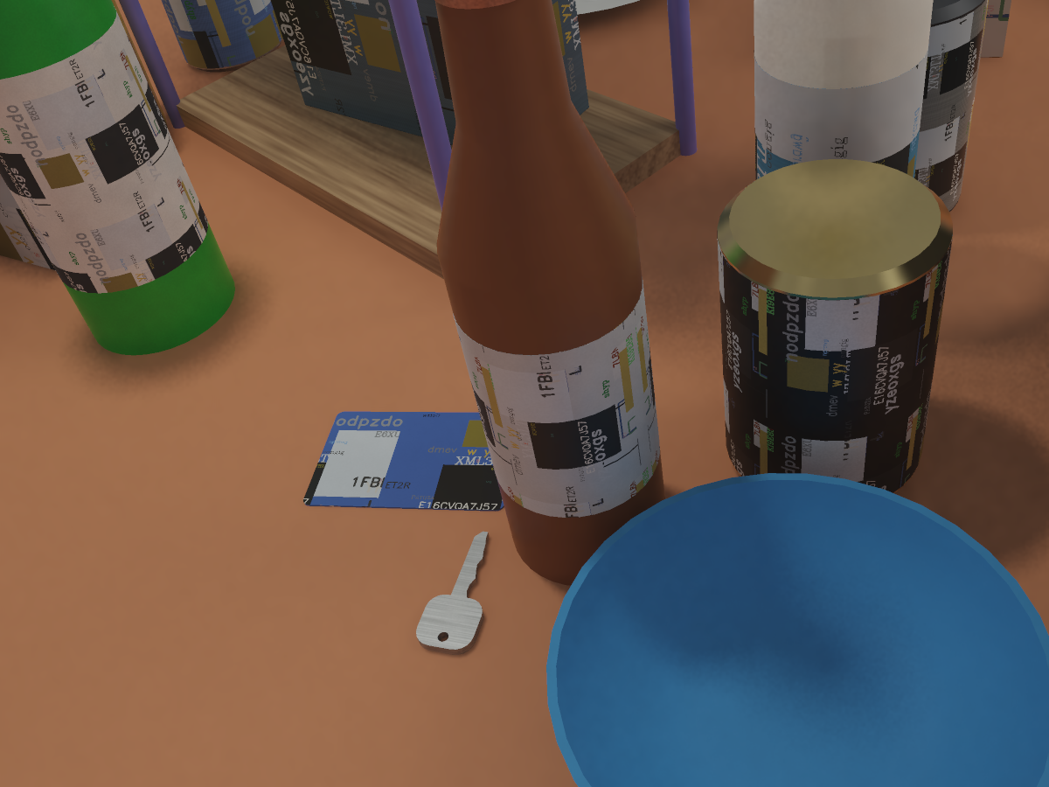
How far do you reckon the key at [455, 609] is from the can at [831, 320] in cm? 16.7 cm
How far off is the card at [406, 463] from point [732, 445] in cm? 13.6 cm
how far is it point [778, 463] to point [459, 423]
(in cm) 14.3 cm
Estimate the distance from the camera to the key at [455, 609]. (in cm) 39.1 cm
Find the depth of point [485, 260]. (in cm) 29.9 cm
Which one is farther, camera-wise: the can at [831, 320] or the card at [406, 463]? The card
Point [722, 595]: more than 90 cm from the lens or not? No
